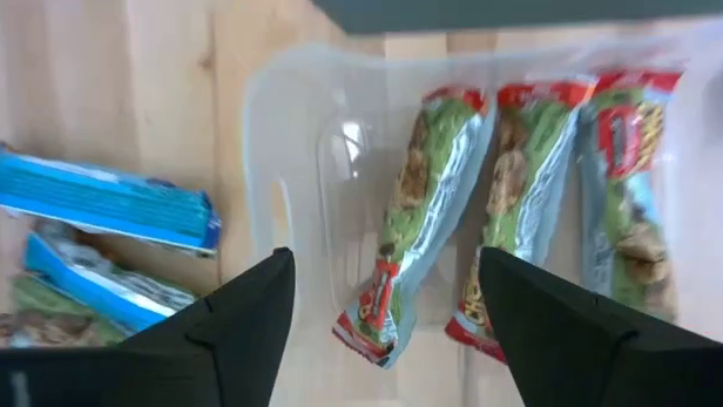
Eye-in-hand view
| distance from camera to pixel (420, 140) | 17 centimetres |
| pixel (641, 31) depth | 18 centimetres |
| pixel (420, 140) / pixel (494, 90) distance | 5 centimetres |
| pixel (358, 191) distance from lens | 20 centimetres |
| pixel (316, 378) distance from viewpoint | 21 centimetres |
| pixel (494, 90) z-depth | 19 centimetres |
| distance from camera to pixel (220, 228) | 20 centimetres |
